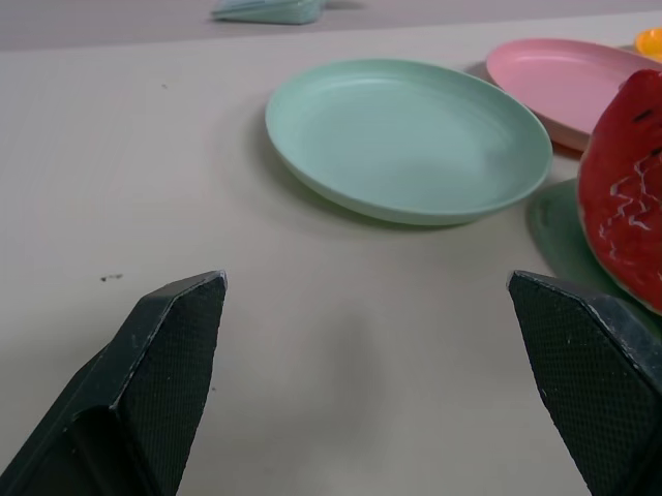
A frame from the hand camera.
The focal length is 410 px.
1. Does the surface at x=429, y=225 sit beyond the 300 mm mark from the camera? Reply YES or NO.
NO.
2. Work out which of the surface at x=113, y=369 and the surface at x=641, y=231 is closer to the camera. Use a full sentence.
Between the surface at x=113, y=369 and the surface at x=641, y=231, the one that comes first in depth is the surface at x=113, y=369.
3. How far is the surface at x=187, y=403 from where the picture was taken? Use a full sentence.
The depth of the surface at x=187, y=403 is 77 mm.
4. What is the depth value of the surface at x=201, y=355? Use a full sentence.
The distance between the camera and the surface at x=201, y=355 comes out to 85 mm.
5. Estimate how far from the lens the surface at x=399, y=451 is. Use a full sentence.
The surface at x=399, y=451 lies at roughly 143 mm from the camera.
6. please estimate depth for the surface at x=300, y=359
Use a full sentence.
The depth of the surface at x=300, y=359 is 167 mm.
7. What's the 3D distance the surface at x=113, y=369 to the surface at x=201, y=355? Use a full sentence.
The Euclidean distance from the surface at x=113, y=369 to the surface at x=201, y=355 measures 25 mm.
